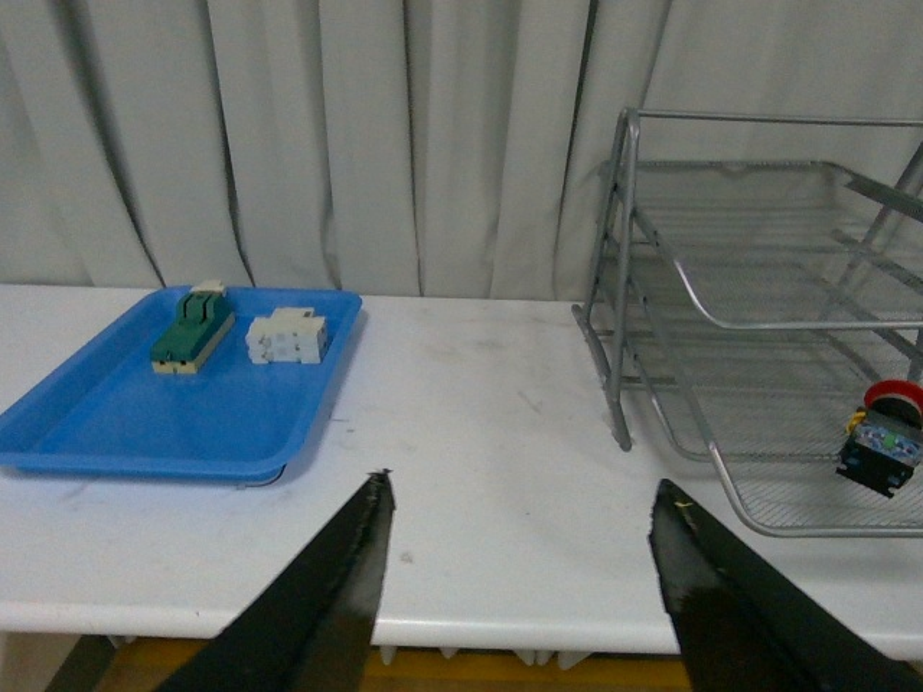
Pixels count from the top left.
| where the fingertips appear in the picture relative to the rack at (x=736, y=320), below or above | Below. |
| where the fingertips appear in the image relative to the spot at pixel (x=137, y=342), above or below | Below. |
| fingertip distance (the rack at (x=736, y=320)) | 33 cm. |
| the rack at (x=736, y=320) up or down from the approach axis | Down. |
